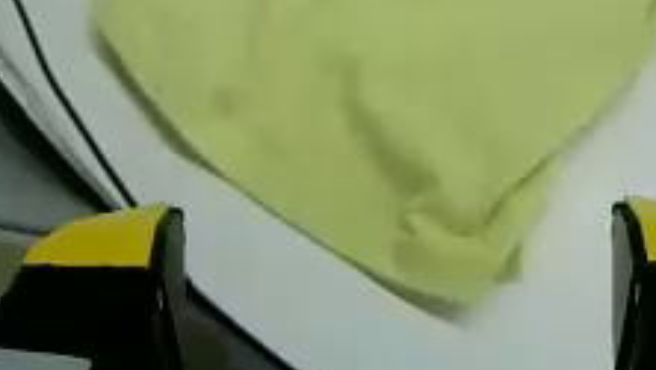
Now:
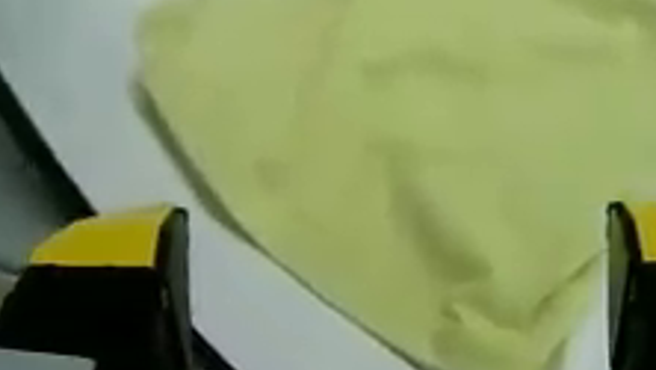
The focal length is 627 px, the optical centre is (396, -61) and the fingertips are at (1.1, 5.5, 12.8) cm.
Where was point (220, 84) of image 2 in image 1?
[172, 17]
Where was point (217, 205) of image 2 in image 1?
[177, 138]
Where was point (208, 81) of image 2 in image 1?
[160, 15]
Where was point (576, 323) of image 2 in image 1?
[529, 227]
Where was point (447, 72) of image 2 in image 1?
out of view
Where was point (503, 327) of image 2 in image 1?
[459, 234]
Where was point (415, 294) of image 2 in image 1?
[373, 210]
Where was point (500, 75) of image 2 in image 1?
out of view
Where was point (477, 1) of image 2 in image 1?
out of view
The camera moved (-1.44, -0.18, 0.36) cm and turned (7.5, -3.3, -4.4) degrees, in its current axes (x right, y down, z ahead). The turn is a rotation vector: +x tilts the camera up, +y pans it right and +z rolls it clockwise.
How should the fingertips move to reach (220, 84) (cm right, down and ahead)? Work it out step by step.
Same point in image 1: (172, 17)
Lens distortion: too large to triangulate
Depth by eye ≈ 32.5 cm
Right of the camera ≈ -9.6 cm
Down from the camera ≈ 7.9 cm
Offset = (right, down, depth) - fingertips = (-9.6, 7.9, 32.5) - (1.1, 5.5, 12.8) = (-10.7, 2.4, 19.7) cm
Between the fingers? no
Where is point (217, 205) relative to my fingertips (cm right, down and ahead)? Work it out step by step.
Same point in image 1: (177, 138)
Lens distortion: too large to triangulate
Depth by eye ≈ 26.4 cm
Right of the camera ≈ -8.3 cm
Down from the camera ≈ 12.4 cm
Offset = (right, down, depth) - fingertips = (-8.3, 12.4, 26.4) - (1.1, 5.5, 12.8) = (-9.4, 6.9, 13.6) cm
Between the fingers? no
